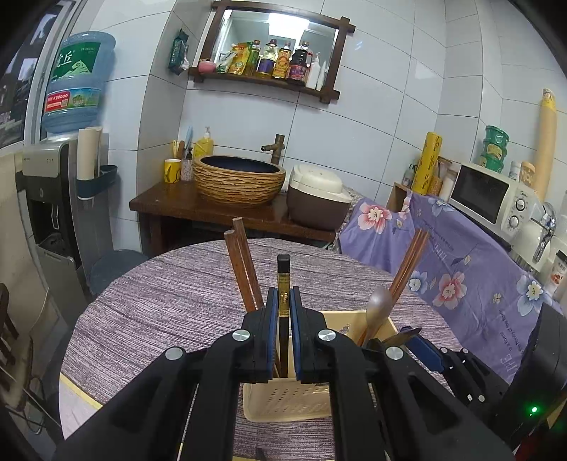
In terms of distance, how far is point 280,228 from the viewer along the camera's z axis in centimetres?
75.0

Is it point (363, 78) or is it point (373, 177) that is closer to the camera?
point (363, 78)

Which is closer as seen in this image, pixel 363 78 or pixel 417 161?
pixel 363 78

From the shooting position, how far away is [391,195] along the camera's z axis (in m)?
1.228

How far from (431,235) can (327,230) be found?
53.1cm

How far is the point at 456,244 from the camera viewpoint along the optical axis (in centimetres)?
68.4

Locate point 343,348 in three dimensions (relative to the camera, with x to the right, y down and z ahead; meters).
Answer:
(0.021, 0.038, 0.067)

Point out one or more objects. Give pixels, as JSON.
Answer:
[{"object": "black chopstick", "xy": [282, 280]}]

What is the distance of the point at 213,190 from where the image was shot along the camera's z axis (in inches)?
28.90

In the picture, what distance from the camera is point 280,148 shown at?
0.987 m

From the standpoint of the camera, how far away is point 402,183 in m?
1.182

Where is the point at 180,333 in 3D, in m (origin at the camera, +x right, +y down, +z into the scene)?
(-0.162, 0.149, 0.288)

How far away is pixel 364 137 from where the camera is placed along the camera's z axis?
3.488 feet

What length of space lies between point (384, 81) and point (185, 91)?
3.592ft

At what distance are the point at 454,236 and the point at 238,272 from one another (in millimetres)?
938

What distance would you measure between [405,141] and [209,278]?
1294mm

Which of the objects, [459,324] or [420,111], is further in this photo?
[420,111]

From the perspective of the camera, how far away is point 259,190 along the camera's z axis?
75.8 centimetres
